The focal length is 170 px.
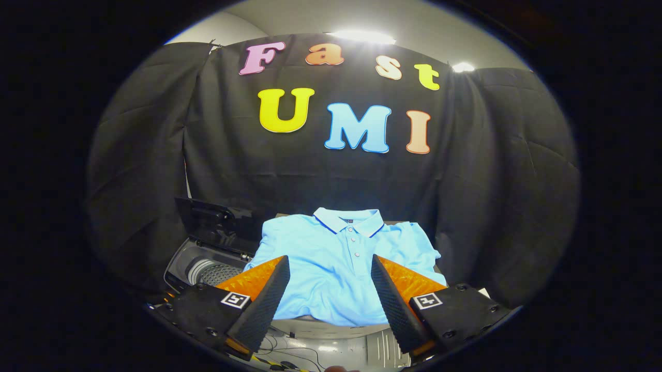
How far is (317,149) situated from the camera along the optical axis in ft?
2.933

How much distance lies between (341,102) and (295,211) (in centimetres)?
78.0

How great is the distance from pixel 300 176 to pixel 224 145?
50.8 centimetres

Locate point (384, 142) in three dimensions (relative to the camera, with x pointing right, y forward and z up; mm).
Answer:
(267, 875, 319)

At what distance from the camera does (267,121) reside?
2.676 ft

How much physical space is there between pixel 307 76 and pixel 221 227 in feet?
3.109

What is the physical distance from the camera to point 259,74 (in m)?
0.674

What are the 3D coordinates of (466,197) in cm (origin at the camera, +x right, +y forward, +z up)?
(74.5, 75.5, -2.6)

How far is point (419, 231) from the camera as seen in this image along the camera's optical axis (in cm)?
36.8

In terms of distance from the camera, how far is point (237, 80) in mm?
650

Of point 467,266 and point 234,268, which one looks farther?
point 467,266

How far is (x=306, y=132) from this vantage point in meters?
0.859

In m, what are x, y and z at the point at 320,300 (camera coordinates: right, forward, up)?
(-0.022, 0.199, -0.180)

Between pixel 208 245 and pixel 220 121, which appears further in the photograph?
pixel 220 121

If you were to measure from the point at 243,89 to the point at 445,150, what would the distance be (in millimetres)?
1295

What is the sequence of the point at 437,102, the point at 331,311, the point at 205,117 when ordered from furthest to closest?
1. the point at 437,102
2. the point at 205,117
3. the point at 331,311

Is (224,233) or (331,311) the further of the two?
(224,233)

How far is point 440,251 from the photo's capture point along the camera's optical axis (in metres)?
0.872

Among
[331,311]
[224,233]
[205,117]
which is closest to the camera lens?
[331,311]

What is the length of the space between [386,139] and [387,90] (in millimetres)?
343

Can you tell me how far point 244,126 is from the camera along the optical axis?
2.589ft

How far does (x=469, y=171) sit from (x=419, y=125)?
0.426 m

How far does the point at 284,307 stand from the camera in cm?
18.5
